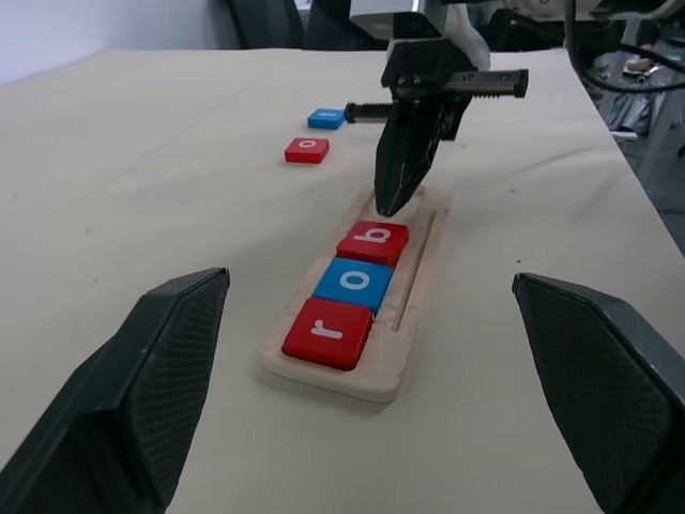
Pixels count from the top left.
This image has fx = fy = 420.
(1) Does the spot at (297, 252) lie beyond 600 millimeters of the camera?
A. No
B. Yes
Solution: A.
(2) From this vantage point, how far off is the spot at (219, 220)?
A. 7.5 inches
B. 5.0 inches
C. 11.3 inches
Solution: C.
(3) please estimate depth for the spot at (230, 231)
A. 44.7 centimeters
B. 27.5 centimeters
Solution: B.
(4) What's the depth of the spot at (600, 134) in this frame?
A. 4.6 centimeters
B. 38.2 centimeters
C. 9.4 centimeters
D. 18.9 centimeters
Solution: B.
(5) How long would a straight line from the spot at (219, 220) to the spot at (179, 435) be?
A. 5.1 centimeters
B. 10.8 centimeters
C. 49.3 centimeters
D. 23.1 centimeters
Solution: D.
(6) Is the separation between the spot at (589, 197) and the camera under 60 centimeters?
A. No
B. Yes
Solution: B.
